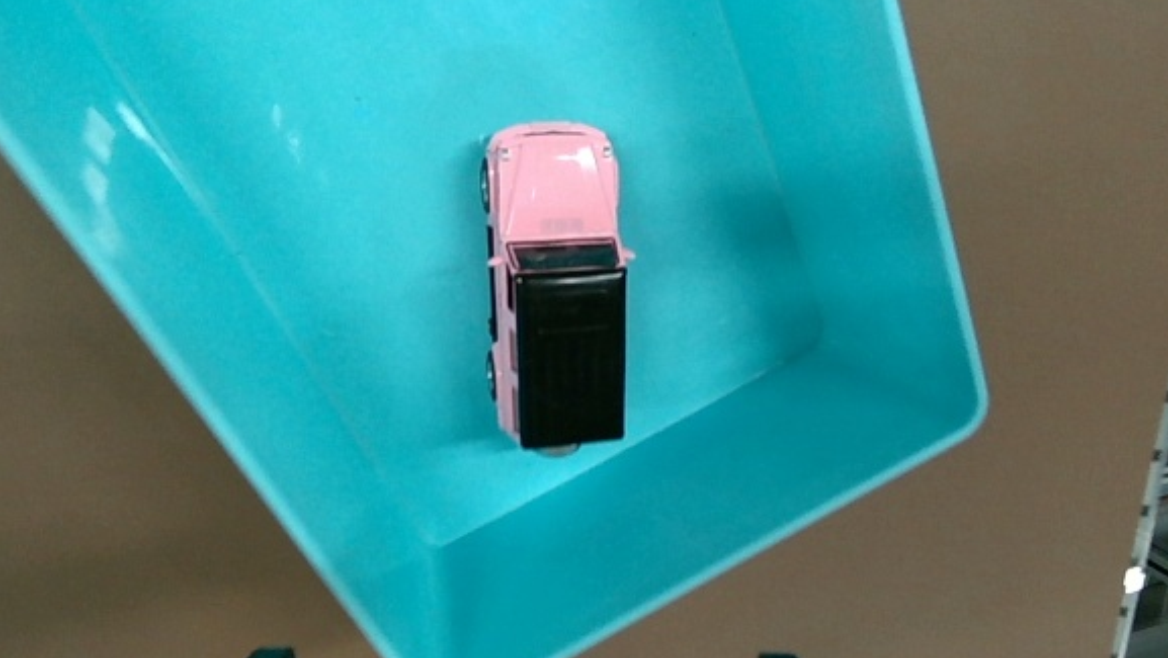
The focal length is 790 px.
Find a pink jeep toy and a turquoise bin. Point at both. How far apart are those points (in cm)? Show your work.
Pink jeep toy: at (555, 282), depth ≈ 28.3 cm
Turquoise bin: at (824, 203), depth ≈ 31.6 cm
Offset in the image plane ≈ 11.4 cm
Depth offset = 31.6 - 28.3 = 3.3 cm
Distance = √(offset in the image plane² + depth offset²) = √(11.4² + 3.3²) = 11.9 cm
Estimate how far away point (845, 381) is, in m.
0.345
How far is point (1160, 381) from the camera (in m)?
0.449
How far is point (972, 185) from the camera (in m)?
0.373
